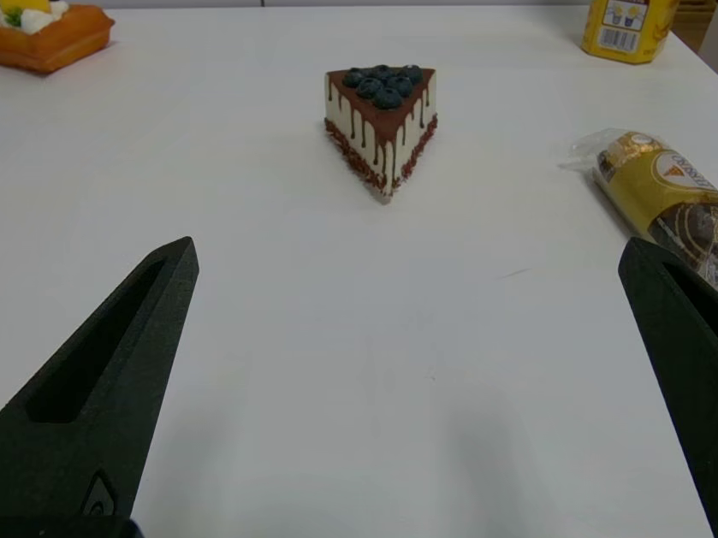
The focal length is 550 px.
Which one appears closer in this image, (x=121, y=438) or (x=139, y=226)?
(x=121, y=438)

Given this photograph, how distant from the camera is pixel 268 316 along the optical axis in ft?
0.859

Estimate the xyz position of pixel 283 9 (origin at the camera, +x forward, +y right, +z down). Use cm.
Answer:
(57.6, -7.8, -26.9)

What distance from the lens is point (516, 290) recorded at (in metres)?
0.276

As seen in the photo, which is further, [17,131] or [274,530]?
[17,131]

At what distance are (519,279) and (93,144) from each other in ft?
0.957

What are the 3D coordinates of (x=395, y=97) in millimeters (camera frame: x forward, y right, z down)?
(312, 21, -97)

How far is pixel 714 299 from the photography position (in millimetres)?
106

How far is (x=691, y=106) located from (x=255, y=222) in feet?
1.134

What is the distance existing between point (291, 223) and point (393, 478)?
0.158 m

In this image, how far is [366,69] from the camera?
0.341 m

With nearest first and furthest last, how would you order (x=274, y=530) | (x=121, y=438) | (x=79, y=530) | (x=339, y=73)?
(x=79, y=530) → (x=121, y=438) → (x=274, y=530) → (x=339, y=73)

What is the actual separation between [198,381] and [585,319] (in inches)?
7.08

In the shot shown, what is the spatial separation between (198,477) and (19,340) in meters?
0.115

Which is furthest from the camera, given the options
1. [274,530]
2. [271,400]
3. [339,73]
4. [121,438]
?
[339,73]

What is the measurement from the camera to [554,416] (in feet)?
0.735

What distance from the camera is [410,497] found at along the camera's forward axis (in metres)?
0.201

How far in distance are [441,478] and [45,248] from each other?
0.779 ft

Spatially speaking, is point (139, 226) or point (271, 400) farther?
point (139, 226)

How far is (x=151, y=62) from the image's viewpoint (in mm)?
475

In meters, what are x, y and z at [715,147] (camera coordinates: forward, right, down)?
(0.380, 0.245, -0.083)

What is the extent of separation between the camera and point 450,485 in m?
0.204

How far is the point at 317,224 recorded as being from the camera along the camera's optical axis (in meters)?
0.312
